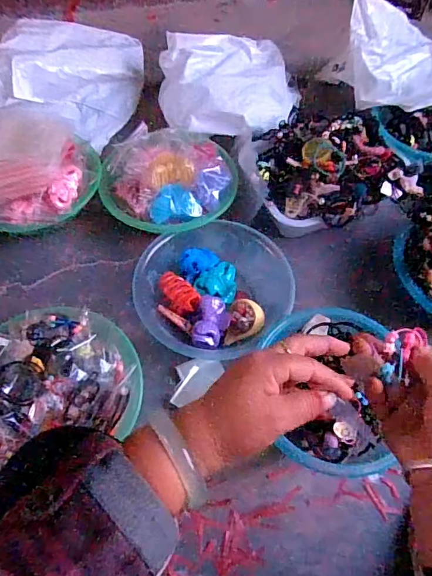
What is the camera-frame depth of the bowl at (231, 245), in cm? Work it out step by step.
Opposite edges: (131, 290), (295, 290)
Physical size across the line of sight ≈ 26.2 cm
Size in pixels = 295 − 131 = 164 px
Focal length ≈ 440 px
Depth = focal length × physical size / size in pixels = 440 × 26.2 / 164 = 70.3 cm
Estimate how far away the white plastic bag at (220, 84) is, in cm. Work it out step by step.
Opposite edges: (158, 94), (298, 95)
Physical size across the line of sight ≈ 27.8 cm
Size in pixels = √((298 − 158)² + (95 − 94)²) = 140 px
Depth = focal length × physical size / size in pixels = 440 × 27.8 / 140 = 87.4 cm
